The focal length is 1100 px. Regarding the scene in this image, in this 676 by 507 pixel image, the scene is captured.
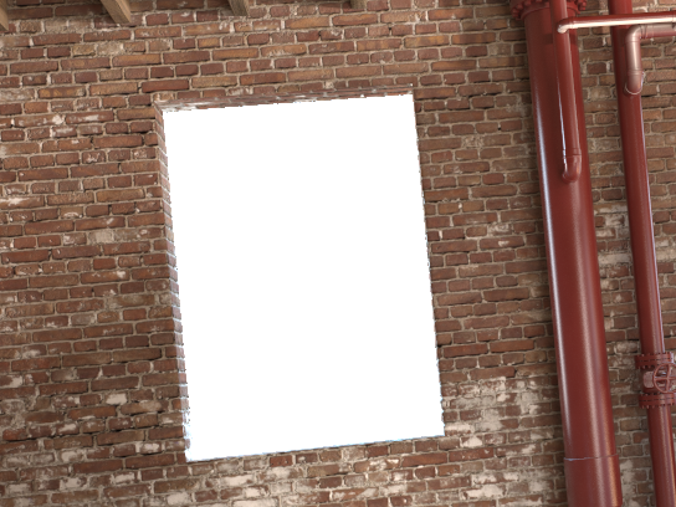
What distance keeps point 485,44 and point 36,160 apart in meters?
2.31

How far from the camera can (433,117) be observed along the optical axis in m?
5.69

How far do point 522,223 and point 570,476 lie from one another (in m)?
1.32

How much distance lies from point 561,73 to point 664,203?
935mm

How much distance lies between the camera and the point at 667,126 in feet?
18.5

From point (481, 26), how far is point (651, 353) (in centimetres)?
190

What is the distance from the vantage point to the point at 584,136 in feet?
17.7

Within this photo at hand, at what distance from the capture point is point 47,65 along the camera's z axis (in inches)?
229

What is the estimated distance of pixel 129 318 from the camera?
564 cm

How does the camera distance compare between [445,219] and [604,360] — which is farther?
[445,219]

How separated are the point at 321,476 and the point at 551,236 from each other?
166 cm

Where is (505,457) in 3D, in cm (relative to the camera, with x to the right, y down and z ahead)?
(85, 104, 546)

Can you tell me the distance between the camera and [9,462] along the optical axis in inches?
220

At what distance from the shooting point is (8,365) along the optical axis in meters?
5.64

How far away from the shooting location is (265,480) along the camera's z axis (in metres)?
5.51

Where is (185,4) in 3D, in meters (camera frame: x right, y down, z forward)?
(-0.75, -1.23, 5.82)

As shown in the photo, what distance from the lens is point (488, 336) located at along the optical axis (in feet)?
18.2

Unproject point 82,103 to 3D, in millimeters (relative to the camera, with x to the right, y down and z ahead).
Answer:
(-1244, -727, 5784)

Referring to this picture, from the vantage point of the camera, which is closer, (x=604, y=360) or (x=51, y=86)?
(x=604, y=360)

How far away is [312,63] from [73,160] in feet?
4.17

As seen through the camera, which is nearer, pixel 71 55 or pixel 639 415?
pixel 639 415
